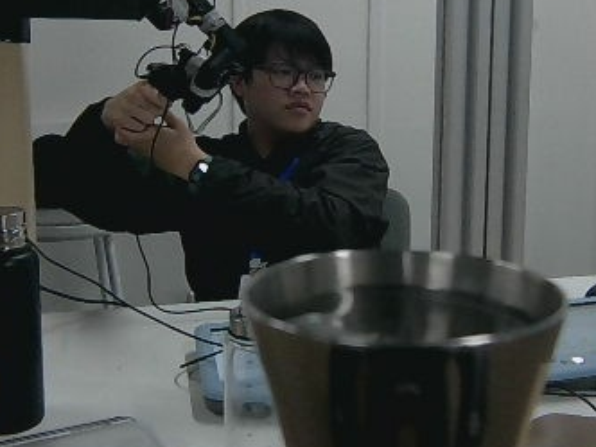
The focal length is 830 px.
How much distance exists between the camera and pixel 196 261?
1.591 m

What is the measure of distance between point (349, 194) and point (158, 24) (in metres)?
0.462

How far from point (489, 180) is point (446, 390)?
0.415 meters

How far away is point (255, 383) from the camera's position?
0.736 meters

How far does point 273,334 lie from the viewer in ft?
0.700

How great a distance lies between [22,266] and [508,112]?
20.63 inches

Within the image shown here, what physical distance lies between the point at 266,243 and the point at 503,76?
878 mm

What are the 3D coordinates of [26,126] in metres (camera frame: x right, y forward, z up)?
(-0.366, 1.132, 0.131)

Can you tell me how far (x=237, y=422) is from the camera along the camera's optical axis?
0.748m

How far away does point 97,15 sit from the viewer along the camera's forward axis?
1.106 metres

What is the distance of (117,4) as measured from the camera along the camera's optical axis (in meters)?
1.108

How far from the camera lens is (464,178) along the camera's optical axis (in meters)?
0.579

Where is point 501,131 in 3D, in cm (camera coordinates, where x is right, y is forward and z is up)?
(14.3, 57.7, 6.4)

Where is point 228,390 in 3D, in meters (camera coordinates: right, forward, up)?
(-0.060, 0.749, -0.145)

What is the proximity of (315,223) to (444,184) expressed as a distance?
2.690 feet

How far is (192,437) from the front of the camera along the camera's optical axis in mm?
880

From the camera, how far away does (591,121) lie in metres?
2.807
